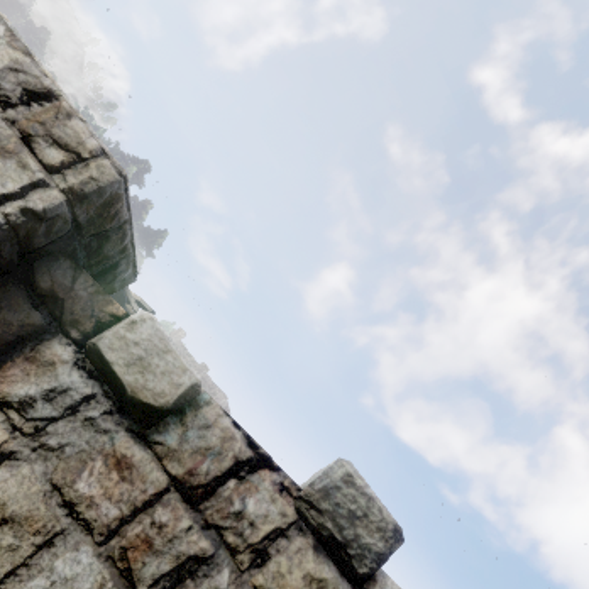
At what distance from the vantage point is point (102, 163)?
349 centimetres

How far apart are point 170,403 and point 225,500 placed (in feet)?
2.12

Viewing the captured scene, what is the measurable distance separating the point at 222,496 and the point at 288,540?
462 millimetres

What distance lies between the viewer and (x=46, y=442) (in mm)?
3096

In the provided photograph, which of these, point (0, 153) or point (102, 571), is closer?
point (102, 571)

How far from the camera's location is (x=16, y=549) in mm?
2831

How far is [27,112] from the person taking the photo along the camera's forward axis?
11.6 ft

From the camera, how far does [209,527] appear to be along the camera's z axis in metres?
3.02

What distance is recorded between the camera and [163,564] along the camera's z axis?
2.89 meters

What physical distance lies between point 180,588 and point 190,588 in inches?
2.0

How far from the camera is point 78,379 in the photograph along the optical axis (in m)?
3.28

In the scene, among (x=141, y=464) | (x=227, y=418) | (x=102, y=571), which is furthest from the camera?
(x=227, y=418)

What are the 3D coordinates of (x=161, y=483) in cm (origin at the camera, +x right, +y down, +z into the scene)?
(-73, 108, 309)

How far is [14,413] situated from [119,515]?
0.78 m

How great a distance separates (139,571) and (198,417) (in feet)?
2.91

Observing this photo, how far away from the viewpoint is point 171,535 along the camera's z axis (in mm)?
2967

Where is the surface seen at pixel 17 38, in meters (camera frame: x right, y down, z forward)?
(-1.54, -1.43, 3.77)

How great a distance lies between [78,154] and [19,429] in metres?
1.56

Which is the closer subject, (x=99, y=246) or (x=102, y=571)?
(x=102, y=571)

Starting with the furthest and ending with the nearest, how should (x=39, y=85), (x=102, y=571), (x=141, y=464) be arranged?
(x=39, y=85)
(x=141, y=464)
(x=102, y=571)

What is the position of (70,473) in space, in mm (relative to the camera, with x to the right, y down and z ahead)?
(-1177, 980, 3041)

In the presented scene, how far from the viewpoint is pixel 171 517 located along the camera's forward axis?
301cm

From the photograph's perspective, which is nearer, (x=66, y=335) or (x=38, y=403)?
(x=38, y=403)
